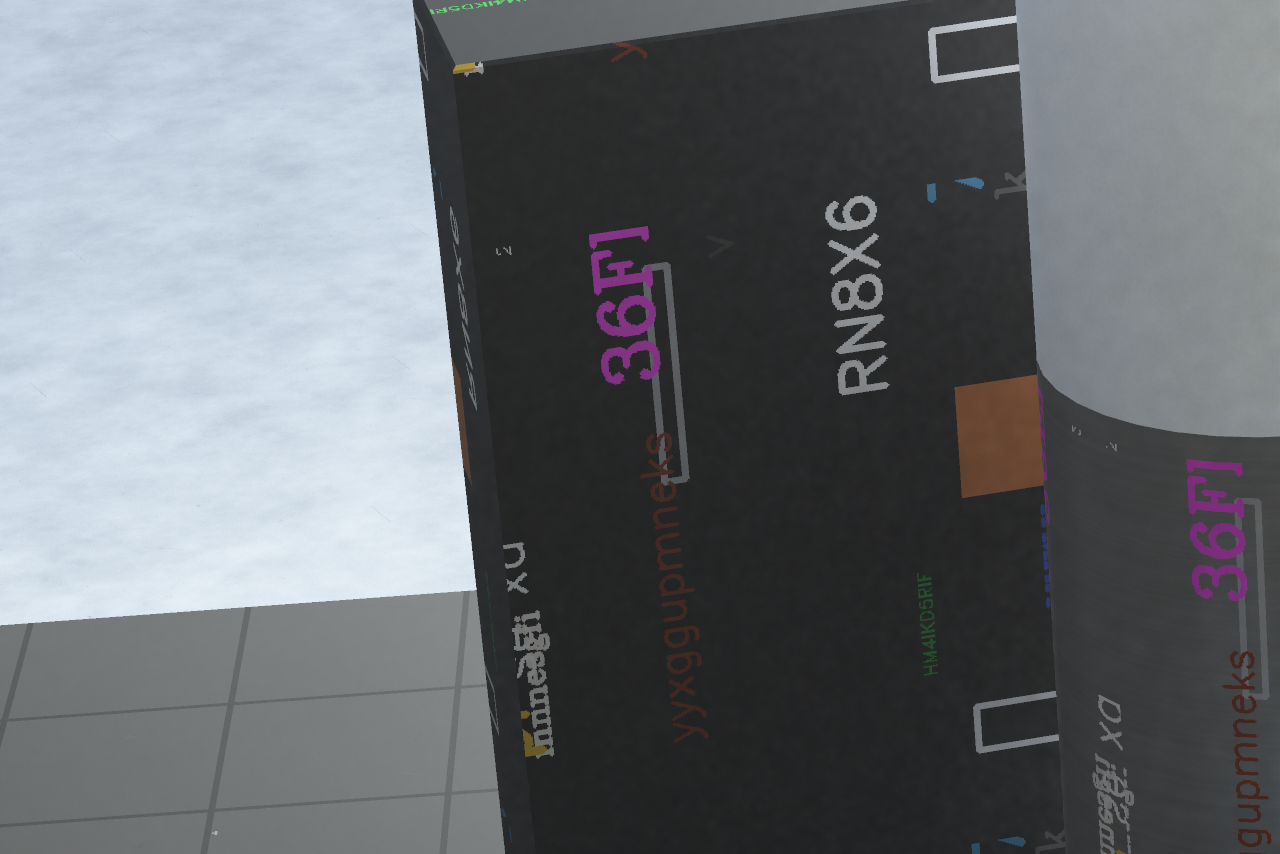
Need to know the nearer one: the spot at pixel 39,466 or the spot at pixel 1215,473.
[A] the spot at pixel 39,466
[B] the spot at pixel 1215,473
B
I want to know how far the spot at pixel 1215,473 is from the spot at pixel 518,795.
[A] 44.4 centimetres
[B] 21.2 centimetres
B
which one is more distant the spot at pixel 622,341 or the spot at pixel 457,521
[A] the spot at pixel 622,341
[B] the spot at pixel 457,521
B
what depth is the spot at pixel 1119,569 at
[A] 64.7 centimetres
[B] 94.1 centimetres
B
